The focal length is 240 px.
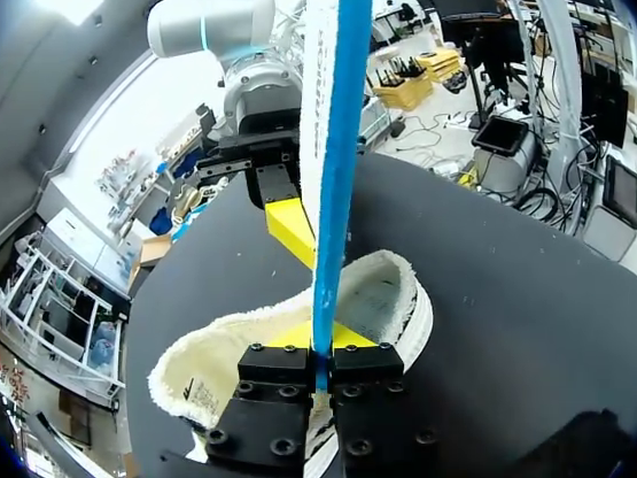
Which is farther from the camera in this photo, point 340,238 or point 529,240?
point 529,240

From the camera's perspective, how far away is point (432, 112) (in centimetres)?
164.8

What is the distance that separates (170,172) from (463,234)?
14.665 feet

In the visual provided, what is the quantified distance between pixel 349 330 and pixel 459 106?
214.1 centimetres

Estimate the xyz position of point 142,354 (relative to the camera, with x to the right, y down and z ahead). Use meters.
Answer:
(-0.366, 0.241, 0.364)

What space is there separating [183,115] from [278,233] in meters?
4.675

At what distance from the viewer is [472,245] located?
0.579 ft

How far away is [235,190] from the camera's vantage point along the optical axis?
53.4 cm

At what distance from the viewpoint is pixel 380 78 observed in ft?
6.052

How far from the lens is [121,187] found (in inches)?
135.22

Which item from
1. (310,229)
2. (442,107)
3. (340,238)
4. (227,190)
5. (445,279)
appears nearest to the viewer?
(340,238)

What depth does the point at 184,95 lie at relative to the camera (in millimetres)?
3293

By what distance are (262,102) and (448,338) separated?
0.235 meters

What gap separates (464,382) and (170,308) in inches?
18.65

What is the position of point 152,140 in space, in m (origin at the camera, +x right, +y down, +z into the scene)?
(-3.060, -1.779, 3.412)

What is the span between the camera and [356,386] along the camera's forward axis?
0.068m

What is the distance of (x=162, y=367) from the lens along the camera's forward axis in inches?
3.43

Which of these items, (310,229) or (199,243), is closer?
(310,229)

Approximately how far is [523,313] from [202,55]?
496.4 centimetres

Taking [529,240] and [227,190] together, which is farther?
[227,190]

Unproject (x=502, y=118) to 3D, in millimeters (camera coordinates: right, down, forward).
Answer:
(801, -522, 735)

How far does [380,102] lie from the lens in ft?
5.169

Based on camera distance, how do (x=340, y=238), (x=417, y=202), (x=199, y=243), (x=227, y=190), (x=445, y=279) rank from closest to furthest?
(x=340, y=238) → (x=445, y=279) → (x=417, y=202) → (x=199, y=243) → (x=227, y=190)
